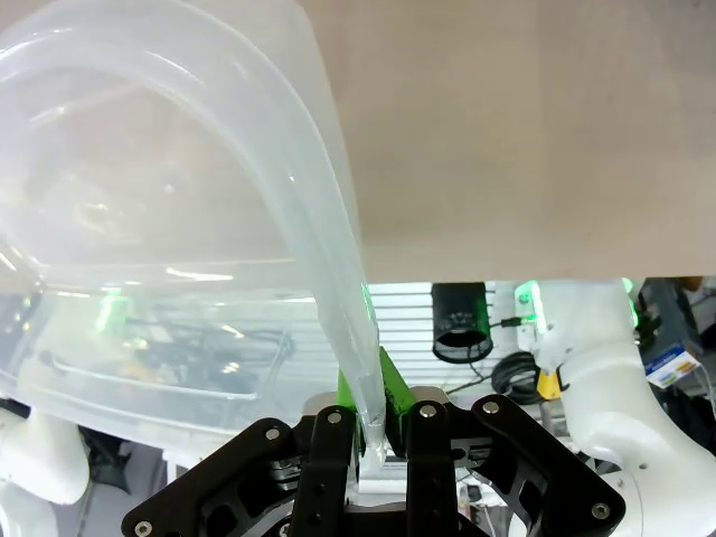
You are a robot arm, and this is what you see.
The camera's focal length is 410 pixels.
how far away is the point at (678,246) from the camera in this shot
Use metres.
0.297 metres.
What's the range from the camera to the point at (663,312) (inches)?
49.5 inches.
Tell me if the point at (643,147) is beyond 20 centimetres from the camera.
Yes.
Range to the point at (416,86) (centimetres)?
23.5 centimetres.
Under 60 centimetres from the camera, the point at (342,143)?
Yes.
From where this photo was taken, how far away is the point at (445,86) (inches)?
9.2 inches.
